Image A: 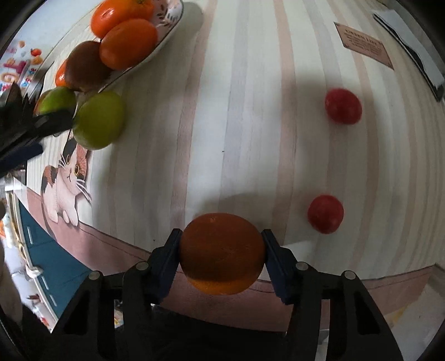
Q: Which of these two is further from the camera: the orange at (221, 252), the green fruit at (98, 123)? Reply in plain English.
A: The green fruit.
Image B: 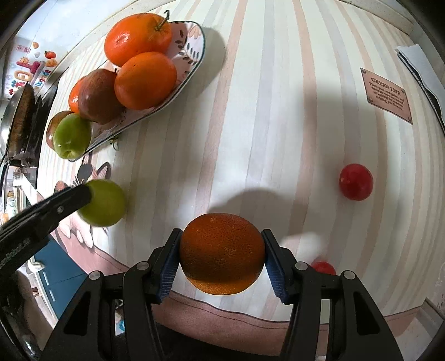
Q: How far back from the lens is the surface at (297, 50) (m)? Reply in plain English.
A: Estimated at 0.123m.
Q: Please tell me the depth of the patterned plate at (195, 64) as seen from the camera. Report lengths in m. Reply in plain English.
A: Roughly 0.128m.
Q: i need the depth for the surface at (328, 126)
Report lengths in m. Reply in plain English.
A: Somewhere near 0.120m.
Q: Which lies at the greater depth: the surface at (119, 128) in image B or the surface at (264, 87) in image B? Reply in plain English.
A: The surface at (119, 128) in image B is the farther one.
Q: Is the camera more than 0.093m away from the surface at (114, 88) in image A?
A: Yes
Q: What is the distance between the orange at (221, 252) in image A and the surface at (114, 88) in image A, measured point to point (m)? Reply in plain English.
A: Looks like 0.214m.
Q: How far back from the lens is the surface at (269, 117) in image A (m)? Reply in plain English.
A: Roughly 0.119m.
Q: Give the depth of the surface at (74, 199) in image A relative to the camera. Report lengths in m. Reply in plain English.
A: Estimated at 0.182m.
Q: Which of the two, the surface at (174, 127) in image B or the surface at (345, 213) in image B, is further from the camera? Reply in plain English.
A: That would be the surface at (174, 127) in image B.
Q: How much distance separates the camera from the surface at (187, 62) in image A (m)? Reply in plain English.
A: Looks like 0.131m.
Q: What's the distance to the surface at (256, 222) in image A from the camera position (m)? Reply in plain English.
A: Its depth is about 0.126m.
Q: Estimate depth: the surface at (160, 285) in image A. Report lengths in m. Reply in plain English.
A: About 0.065m from the camera.
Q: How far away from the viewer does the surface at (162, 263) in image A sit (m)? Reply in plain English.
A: Around 0.078m.
